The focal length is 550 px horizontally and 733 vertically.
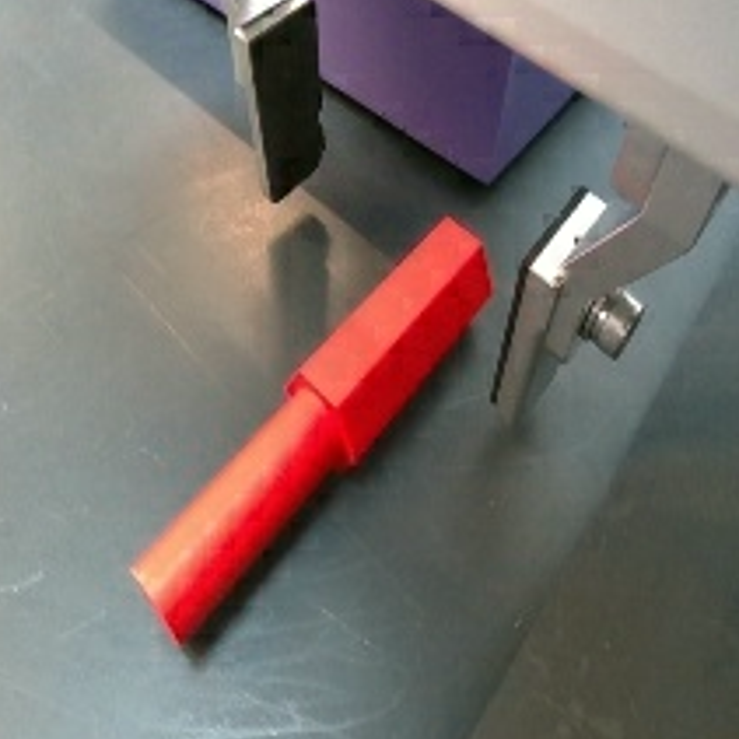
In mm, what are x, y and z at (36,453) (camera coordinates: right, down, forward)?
(-80, 15, 130)

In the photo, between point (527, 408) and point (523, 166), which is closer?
point (527, 408)

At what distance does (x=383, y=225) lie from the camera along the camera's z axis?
0.570 feet

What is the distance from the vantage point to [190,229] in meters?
0.170

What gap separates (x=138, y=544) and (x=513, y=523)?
3.34 inches

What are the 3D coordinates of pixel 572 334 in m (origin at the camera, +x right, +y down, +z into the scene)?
(0.042, -0.005, 0.113)

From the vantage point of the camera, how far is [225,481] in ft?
0.361

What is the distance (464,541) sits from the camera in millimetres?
123

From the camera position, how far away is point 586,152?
0.644ft

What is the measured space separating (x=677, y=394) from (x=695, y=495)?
0.101 ft

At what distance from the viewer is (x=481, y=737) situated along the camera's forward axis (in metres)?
0.093

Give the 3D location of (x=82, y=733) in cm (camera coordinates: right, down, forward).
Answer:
(-5.4, 5.2, 10.1)

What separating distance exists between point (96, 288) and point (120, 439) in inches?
1.68

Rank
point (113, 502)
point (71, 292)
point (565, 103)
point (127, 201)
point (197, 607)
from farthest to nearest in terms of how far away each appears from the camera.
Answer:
point (565, 103) > point (127, 201) > point (71, 292) > point (113, 502) > point (197, 607)

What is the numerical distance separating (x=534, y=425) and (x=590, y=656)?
0.054 meters

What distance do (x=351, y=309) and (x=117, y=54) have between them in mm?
142

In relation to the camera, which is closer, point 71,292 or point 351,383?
point 351,383

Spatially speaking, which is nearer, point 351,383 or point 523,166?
point 351,383

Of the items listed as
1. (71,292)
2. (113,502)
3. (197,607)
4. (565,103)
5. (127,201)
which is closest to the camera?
(197,607)

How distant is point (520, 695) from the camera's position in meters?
0.094

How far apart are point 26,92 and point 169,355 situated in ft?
0.399

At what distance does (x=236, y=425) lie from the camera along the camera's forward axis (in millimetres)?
136

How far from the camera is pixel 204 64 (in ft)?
0.714
